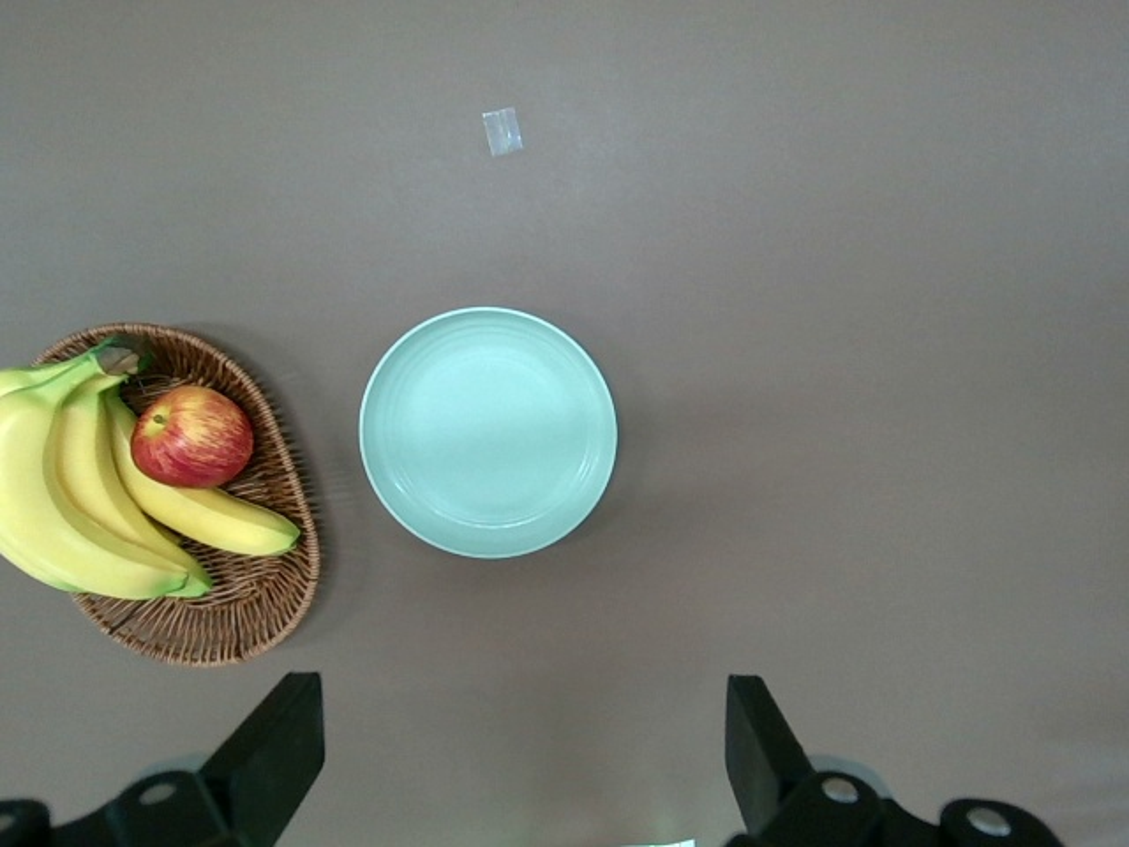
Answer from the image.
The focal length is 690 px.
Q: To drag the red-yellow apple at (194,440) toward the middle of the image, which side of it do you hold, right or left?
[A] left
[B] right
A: B
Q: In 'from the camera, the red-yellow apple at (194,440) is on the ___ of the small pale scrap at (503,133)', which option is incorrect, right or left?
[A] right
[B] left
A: A
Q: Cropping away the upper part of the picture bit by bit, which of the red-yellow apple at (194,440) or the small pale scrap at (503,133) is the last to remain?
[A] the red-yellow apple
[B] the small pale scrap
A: A
